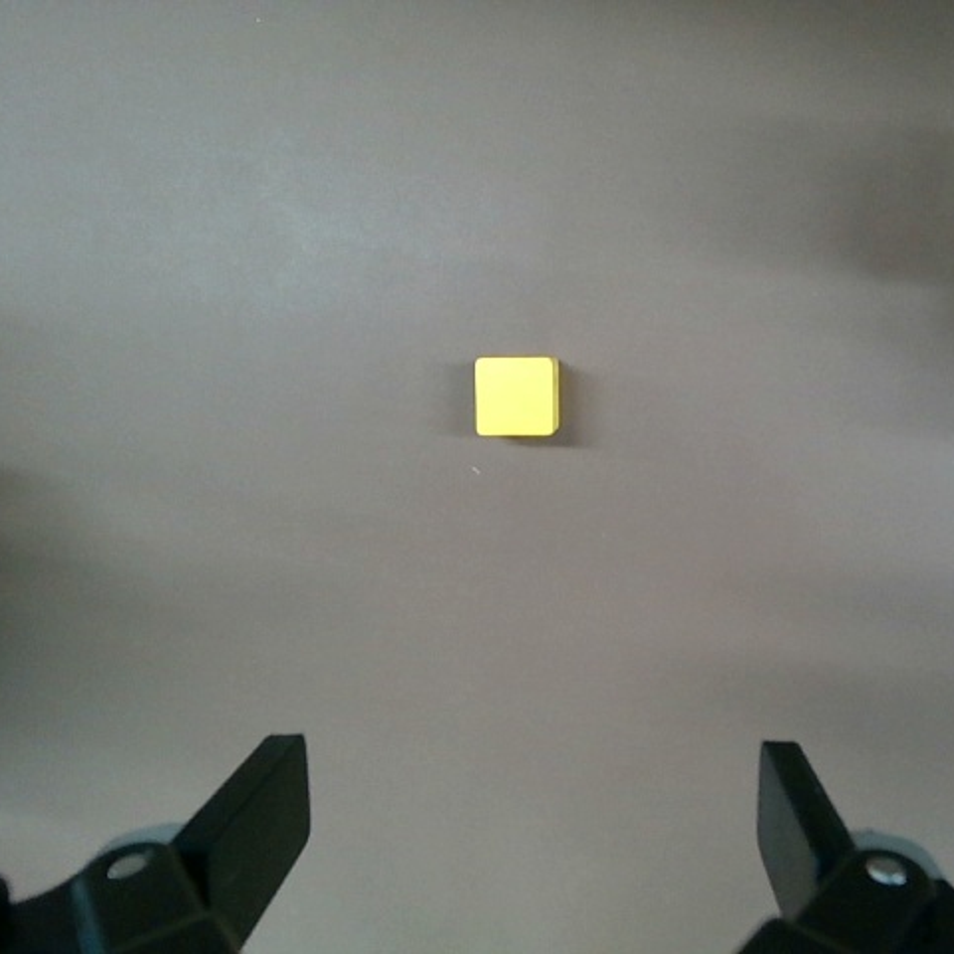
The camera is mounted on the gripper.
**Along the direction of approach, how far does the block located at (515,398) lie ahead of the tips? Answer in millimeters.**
335 millimeters

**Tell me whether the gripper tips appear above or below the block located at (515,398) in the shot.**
Below

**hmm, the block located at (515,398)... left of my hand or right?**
Left

